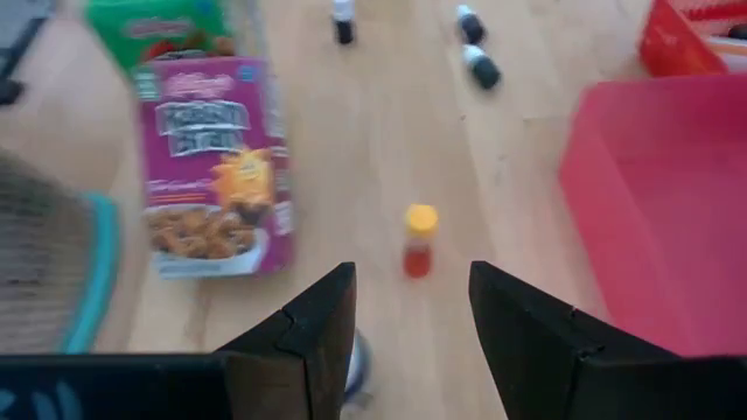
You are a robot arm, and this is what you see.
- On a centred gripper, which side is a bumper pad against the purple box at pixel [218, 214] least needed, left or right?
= right
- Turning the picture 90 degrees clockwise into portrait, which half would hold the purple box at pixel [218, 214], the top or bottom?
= top
